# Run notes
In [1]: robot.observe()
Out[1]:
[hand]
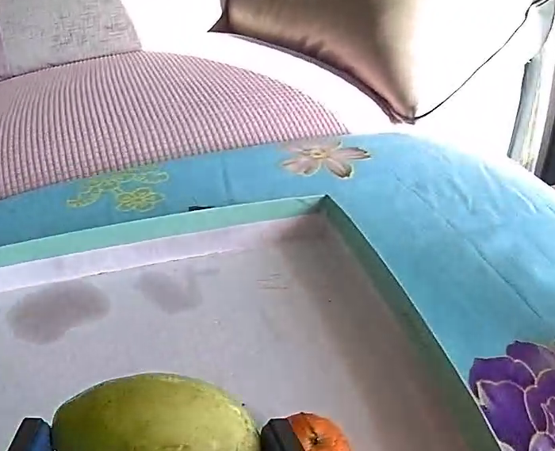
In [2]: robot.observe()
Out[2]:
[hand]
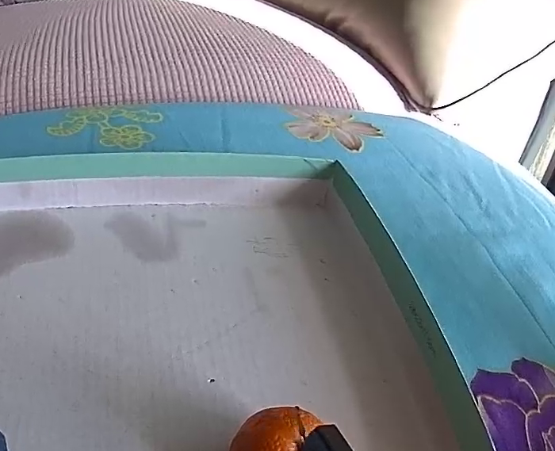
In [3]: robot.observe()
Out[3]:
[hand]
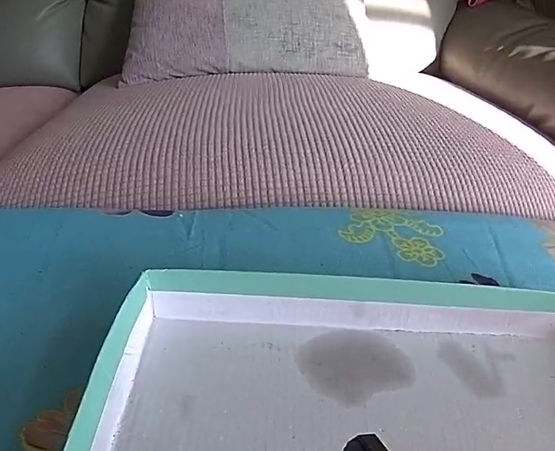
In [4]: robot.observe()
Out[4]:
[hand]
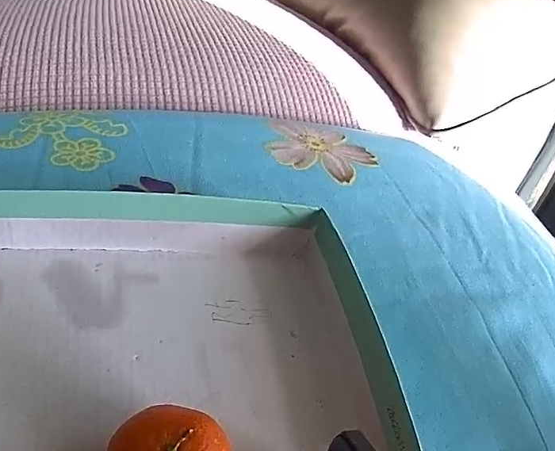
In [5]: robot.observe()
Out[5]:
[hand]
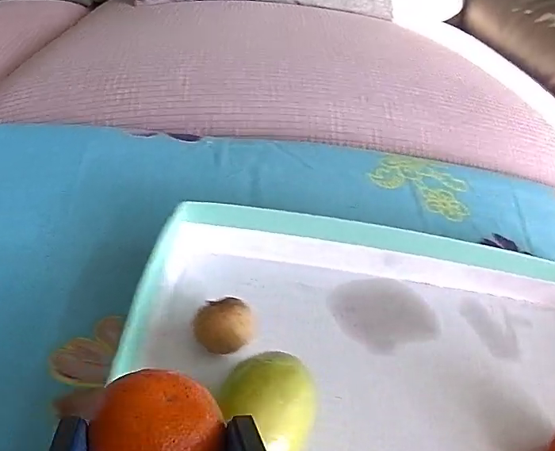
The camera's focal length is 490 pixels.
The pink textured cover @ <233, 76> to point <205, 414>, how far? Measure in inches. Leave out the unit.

15.2

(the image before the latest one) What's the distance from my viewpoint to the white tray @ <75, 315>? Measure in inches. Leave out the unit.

7.1

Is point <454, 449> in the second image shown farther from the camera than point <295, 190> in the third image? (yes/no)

No

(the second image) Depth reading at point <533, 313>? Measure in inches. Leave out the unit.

9.9

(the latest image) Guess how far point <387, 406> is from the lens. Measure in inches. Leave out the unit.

8.0

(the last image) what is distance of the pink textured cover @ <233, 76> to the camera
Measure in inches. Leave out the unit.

17.6

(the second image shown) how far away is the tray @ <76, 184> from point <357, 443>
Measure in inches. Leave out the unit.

7.4

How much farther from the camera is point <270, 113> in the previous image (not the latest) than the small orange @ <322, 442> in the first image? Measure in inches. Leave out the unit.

9.9

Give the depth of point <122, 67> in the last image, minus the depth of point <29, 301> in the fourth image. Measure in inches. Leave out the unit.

10.7

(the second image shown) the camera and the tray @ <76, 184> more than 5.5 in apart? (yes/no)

Yes

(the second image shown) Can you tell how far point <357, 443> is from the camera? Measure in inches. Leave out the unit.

6.7

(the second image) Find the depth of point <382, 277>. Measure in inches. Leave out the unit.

9.0

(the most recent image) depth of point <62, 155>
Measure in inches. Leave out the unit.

12.5

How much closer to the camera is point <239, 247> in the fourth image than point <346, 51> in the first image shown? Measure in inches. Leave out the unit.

15.3

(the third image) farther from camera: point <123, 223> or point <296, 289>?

point <123, 223>

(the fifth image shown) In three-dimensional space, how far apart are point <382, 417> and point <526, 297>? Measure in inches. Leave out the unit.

5.4

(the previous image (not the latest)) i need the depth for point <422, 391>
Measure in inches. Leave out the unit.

7.9

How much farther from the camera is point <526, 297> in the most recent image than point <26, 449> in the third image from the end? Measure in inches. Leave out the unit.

3.6

